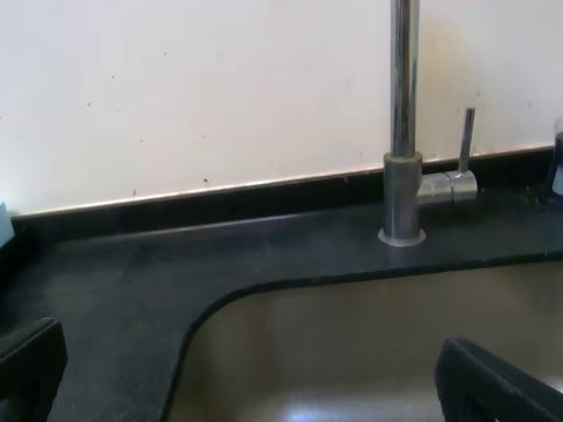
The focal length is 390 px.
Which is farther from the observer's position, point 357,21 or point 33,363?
point 357,21

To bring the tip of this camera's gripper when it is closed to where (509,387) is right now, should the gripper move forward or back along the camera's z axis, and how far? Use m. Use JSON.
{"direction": "back", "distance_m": 0.020}

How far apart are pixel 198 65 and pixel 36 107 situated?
208mm

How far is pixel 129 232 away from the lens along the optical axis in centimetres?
50.6

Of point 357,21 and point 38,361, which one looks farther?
point 357,21

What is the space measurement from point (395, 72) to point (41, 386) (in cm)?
35.0

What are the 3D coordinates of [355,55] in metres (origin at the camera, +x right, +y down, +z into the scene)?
(0.082, -0.172, 0.434)

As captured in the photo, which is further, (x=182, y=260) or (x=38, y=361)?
(x=182, y=260)

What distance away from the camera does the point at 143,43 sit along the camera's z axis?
0.420 meters

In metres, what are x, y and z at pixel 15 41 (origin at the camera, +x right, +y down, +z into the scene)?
(-0.302, -0.193, 0.413)

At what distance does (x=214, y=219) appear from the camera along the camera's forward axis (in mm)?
498

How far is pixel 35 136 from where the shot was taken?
0.461 meters

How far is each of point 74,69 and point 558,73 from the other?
0.548 metres

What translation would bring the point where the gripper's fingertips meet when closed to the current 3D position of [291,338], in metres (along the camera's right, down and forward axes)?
(0.017, 0.098, 0.306)

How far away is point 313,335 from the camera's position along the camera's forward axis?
15.91 inches

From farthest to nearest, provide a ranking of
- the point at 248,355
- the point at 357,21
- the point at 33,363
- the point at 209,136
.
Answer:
the point at 209,136 → the point at 357,21 → the point at 248,355 → the point at 33,363

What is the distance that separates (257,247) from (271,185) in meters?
0.087

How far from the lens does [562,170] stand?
0.432 m

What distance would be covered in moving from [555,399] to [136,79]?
0.464m

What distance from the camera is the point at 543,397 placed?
2.84 inches

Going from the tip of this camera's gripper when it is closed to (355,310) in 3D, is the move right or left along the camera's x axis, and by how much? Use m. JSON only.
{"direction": "right", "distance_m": 0.082}

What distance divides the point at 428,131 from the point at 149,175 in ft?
1.146

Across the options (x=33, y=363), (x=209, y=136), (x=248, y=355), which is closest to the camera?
(x=33, y=363)

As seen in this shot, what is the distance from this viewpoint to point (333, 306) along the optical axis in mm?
390

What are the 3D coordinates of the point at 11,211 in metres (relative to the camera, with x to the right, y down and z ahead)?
(-0.376, 0.001, 0.503)

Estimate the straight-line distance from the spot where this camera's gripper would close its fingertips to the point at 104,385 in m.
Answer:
0.252

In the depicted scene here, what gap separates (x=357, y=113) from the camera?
461mm
